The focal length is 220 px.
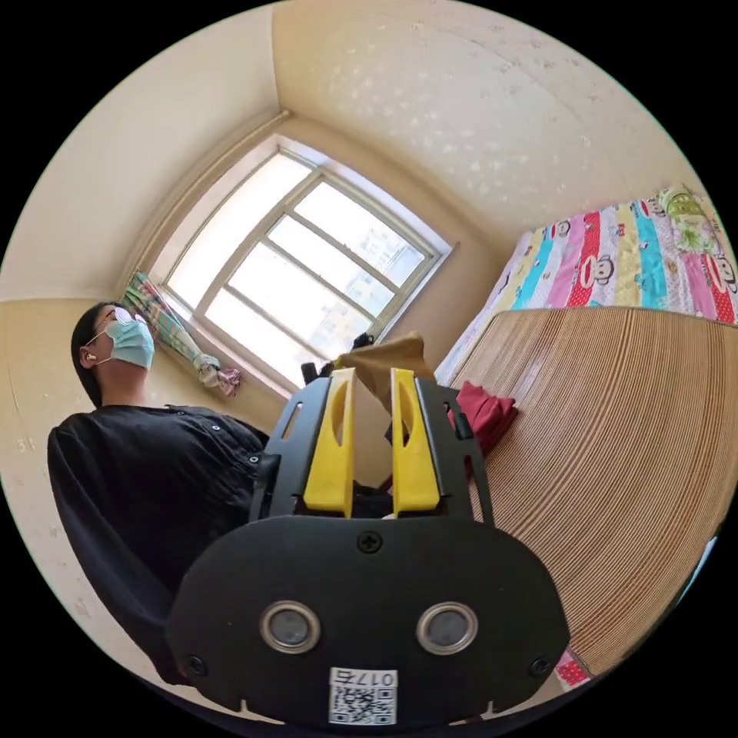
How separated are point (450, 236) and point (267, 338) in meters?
2.128

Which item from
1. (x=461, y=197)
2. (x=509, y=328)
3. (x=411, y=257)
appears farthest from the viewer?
(x=411, y=257)

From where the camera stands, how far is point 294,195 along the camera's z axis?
1748 mm

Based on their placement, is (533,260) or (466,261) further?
(466,261)

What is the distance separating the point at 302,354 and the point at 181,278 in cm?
167.5

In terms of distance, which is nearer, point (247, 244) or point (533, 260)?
point (533, 260)

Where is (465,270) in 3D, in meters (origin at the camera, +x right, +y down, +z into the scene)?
(1.011, -1.056, 1.879)

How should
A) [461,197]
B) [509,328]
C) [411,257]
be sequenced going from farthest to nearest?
[411,257] > [461,197] > [509,328]

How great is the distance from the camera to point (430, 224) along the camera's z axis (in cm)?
176.4

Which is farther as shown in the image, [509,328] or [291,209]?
[291,209]

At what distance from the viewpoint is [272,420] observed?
198.7cm

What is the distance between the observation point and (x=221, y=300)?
1.892 m

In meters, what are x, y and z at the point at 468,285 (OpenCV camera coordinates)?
(1.040, -0.902, 1.910)

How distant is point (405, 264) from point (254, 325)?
5.662 ft

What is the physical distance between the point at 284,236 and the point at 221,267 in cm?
74.7

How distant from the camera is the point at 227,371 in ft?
5.884

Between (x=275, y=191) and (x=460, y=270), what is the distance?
2.130 metres

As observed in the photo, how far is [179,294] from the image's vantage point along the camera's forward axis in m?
1.751

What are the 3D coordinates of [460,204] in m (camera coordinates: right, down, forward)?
(0.925, -1.640, 1.566)

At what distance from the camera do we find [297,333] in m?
2.115

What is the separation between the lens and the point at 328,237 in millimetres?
1956

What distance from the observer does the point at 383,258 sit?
83.08 inches

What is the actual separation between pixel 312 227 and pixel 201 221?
1.273 m
